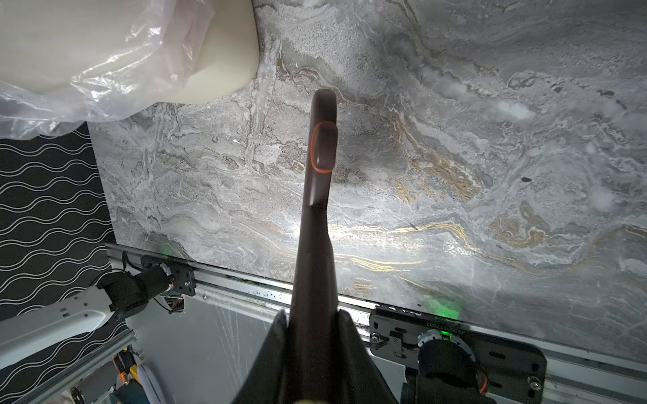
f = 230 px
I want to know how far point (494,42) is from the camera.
228 millimetres
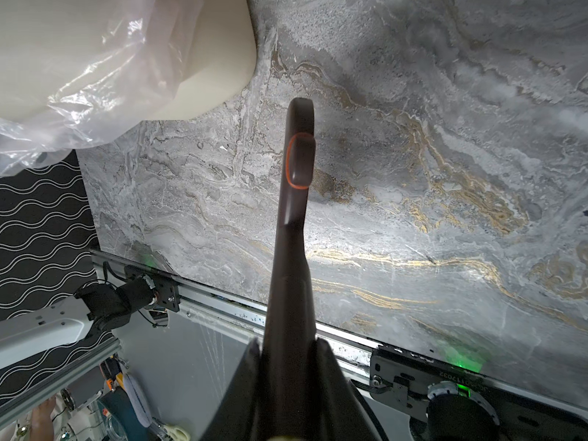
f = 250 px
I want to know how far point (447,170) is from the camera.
245 millimetres
